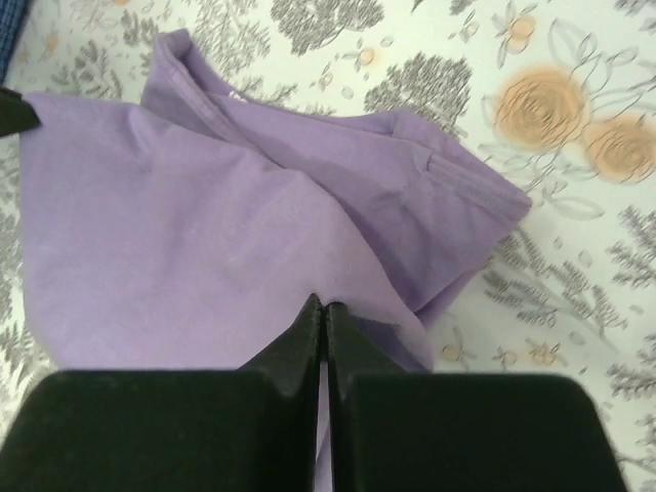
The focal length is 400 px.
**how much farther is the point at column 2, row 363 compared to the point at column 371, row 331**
about 7.5 inches

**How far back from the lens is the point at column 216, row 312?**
about 8.2 inches

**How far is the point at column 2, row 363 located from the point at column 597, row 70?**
about 18.9 inches

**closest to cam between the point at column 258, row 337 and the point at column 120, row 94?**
the point at column 258, row 337

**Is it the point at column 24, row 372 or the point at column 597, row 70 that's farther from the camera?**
the point at column 24, row 372

